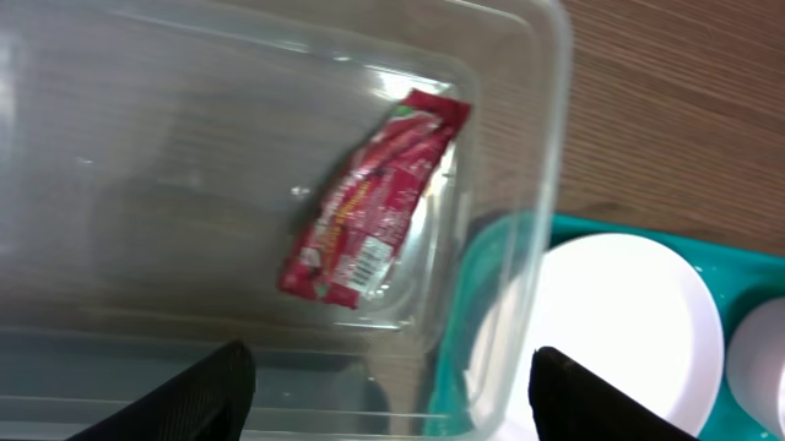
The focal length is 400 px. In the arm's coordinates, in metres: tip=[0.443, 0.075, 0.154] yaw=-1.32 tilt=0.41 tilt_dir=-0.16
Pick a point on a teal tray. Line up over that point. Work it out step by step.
Teal tray: pixel (742, 275)
Going straight down, the gripper lands at: (351, 263)
Error right in the image ≈ 0.297 m
Error up in the image ≈ -0.019 m
Image right, in the arm's axes = (cos(yaw), sin(yaw)) = (cos(-1.32), sin(-1.32)) = (0.248, -0.969)
Image up, in the arm's axes = (-sin(yaw), cos(yaw)) = (0.969, 0.248)
Move = error right * image right + error up * image up = 0.297 * (0.248, -0.969) + (-0.019) * (0.969, 0.248) = (0.055, -0.293) m
New position = tip + move = (0.443, 0.075) + (0.055, -0.293) = (0.498, -0.218) m
Distance to move = sqrt(0.055^2 + (-0.293)^2) = 0.298 m
Lined up already (within 0.02 m)? 0.298 >= 0.02, so no
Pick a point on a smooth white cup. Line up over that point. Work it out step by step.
Smooth white cup: pixel (756, 350)
Going straight down, the gripper lands at: (351, 263)
Error right in the image ≈ 0.282 m
Error up in the image ≈ -0.067 m
Image right, in the arm's axes = (cos(yaw), sin(yaw)) = (cos(-1.32), sin(-1.32)) = (0.248, -0.969)
Image up, in the arm's axes = (-sin(yaw), cos(yaw)) = (0.969, 0.248)
Move = error right * image right + error up * image up = 0.282 * (0.248, -0.969) + (-0.067) * (0.969, 0.248) = (0.005, -0.290) m
New position = tip + move = (0.443, 0.075) + (0.005, -0.290) = (0.448, -0.215) m
Distance to move = sqrt(0.005^2 + (-0.290)^2) = 0.290 m
Lined up already (within 0.02 m)? 0.290 >= 0.02, so no
